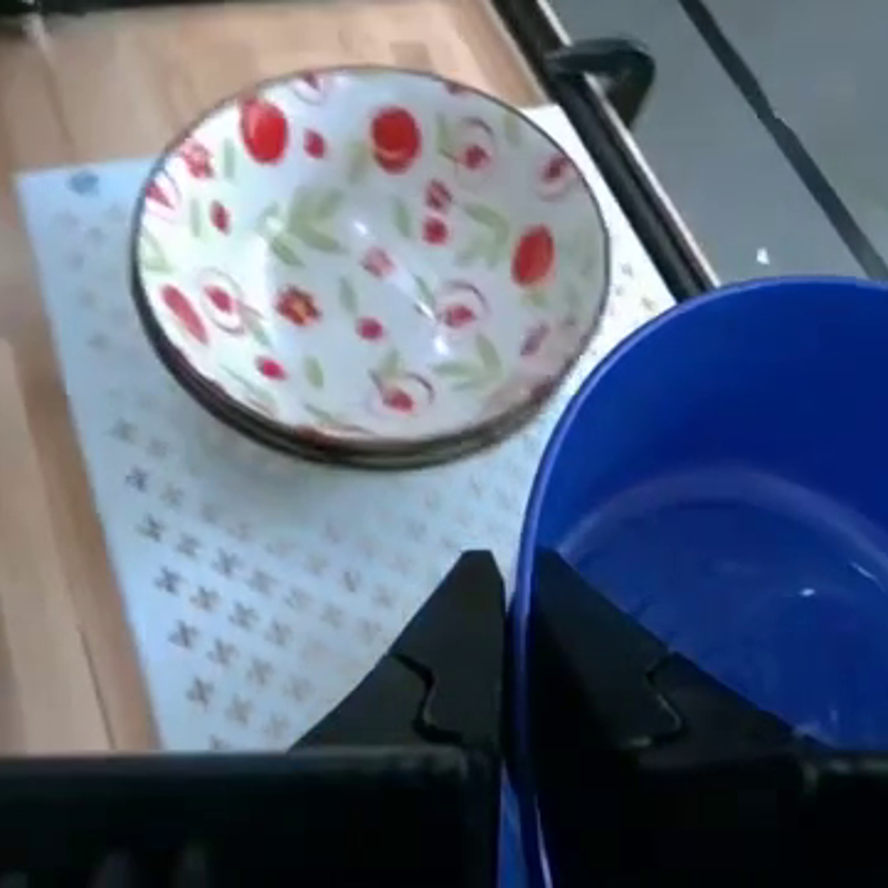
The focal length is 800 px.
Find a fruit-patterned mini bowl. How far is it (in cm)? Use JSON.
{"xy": [368, 242], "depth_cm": 25.4}
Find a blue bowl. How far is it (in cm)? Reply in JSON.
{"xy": [869, 504], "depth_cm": 14.7}
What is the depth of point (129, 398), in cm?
24.3
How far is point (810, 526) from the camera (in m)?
0.15
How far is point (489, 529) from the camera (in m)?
0.25
